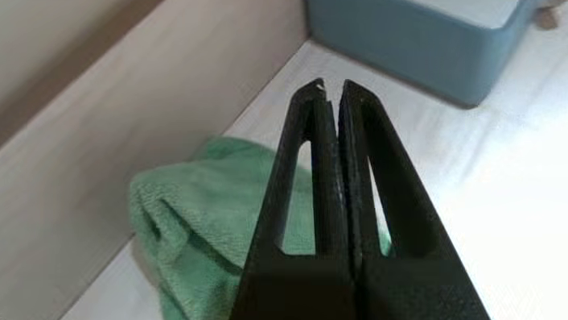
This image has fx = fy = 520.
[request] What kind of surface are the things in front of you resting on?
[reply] A pale, whitish flat surface
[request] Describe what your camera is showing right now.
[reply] My black gripper fingers are in front of a crumpled green cloth on a pale surface, with a blue-grey container behind and a pale panel along the left.
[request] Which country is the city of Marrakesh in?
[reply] Morocco
[request] Distance between the spot at (240, 196) and the spot at (559, 207) please
(in millimetres)
[reply] 223 millimeters
[request] Which of the spot at (484, 35) and the spot at (80, 39) is at the greater distance from the camera?
[reply] the spot at (484, 35)
[request] For my depth test, please say which of the cloth at (188, 217) and the spot at (559, 207) is the farther object.
[reply] the spot at (559, 207)
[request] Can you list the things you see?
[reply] I can see a green cloth, part of a blue-grey container, a pale wall or panel, and the black fingers of my gripper.
[request] What's the distance between the spot at (47, 2) and the cloth at (188, 217) (millimetres)?
[reply] 128 millimeters
